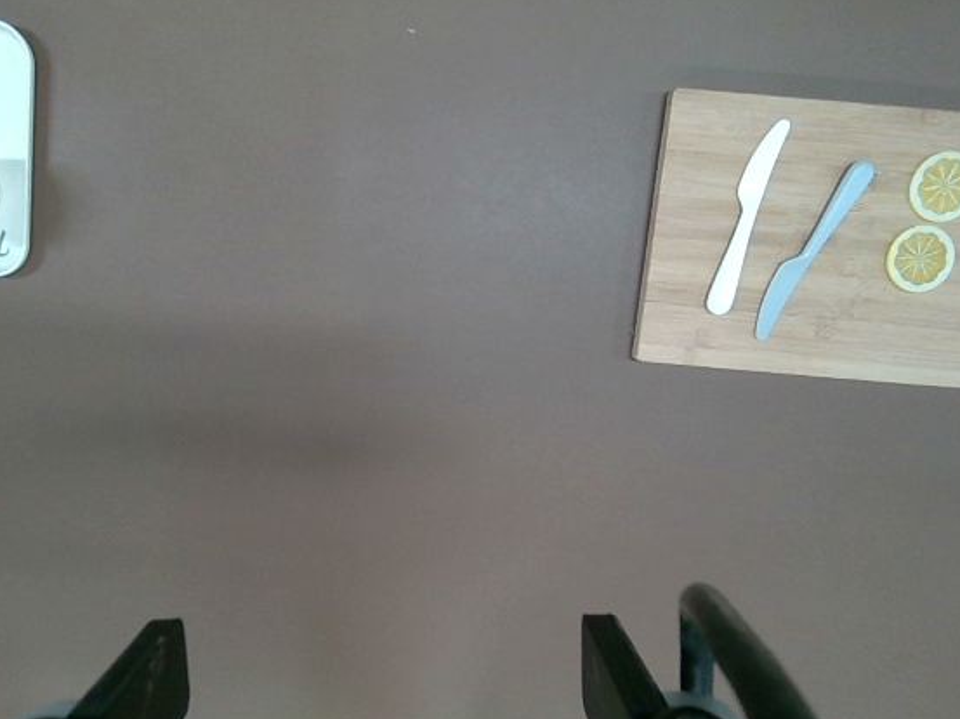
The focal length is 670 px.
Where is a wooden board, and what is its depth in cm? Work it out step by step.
Pixel: (849, 325)
Opposite edges: (805, 375), (829, 101)
Size in the image = √((829 − 805)² + (375 − 101)²) = 275 px
Real size ≈ 24.0 cm
Depth = focal length × real size / size in the image = 670 × 24.0 / 275 = 58.5 cm
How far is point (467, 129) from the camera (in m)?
0.591
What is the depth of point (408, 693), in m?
0.693
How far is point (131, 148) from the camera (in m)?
0.597
